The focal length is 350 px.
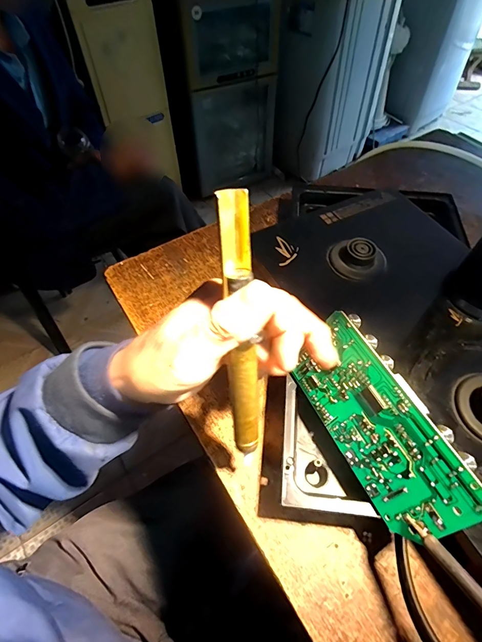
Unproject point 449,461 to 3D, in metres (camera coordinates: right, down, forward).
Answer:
(0.123, 0.083, 0.208)

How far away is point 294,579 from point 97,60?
4.268 feet

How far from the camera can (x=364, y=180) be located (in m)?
0.493

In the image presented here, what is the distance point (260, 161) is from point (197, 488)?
1.465m

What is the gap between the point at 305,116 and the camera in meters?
1.496

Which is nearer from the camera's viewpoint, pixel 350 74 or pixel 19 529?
pixel 19 529

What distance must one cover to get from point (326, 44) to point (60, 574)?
1.708 metres

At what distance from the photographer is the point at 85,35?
95.2 cm

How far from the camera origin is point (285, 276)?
18.39 inches

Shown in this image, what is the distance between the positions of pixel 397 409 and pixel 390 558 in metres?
0.115

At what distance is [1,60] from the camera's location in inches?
20.72

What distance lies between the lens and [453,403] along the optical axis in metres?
0.265

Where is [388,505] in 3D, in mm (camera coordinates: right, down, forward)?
(97, 122, 233)

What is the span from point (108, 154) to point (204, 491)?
2.116 ft

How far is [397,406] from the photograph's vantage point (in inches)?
9.10

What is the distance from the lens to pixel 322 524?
10.43 inches

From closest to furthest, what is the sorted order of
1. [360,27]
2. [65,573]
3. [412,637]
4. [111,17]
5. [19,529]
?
[412,637] < [19,529] < [65,573] < [111,17] < [360,27]

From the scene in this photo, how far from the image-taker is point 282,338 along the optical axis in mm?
216

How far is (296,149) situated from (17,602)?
1700 millimetres

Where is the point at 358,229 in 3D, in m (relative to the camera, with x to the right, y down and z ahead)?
(0.147, -0.114, 0.438)

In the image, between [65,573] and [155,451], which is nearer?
[65,573]

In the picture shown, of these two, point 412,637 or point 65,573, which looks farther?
point 65,573

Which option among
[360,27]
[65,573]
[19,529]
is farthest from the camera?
[360,27]
